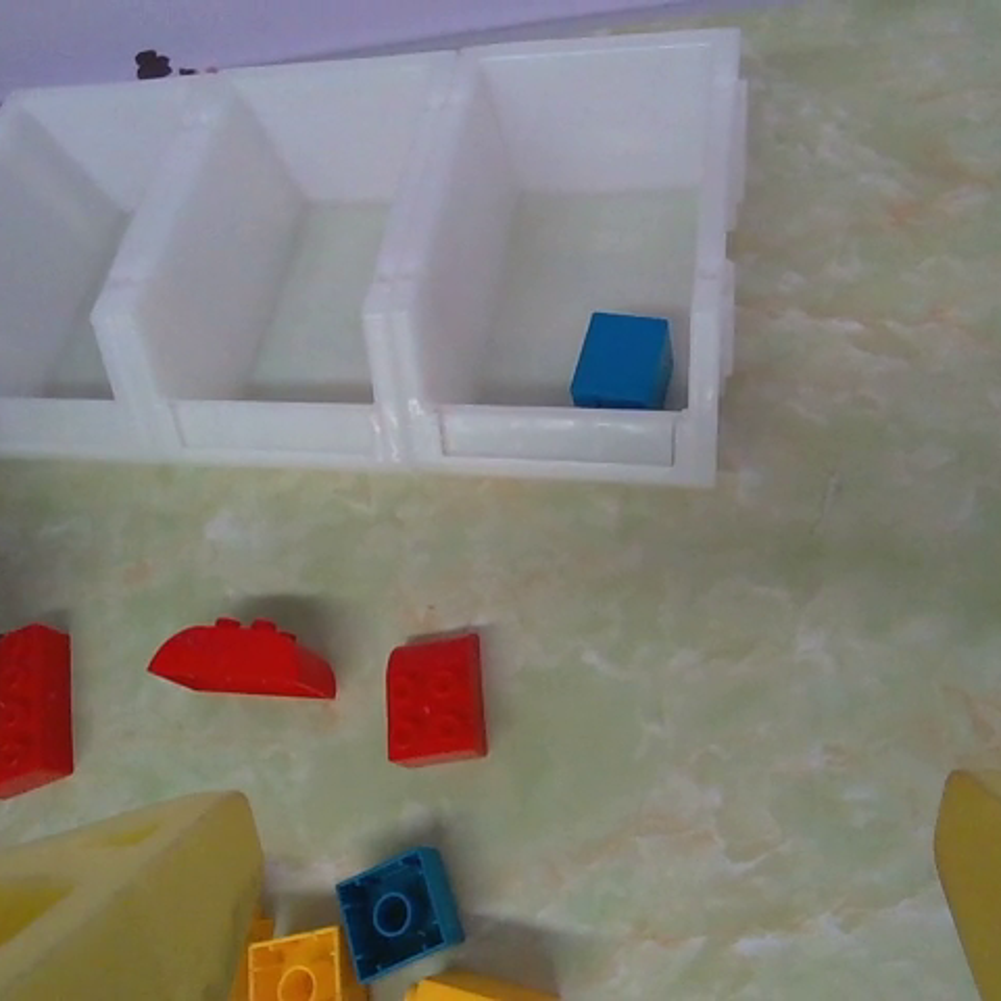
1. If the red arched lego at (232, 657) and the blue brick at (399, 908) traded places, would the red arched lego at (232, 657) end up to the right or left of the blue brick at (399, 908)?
right
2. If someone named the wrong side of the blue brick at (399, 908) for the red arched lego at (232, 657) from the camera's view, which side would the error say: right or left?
right
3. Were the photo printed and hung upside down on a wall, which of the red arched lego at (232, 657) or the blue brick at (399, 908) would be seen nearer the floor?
the red arched lego
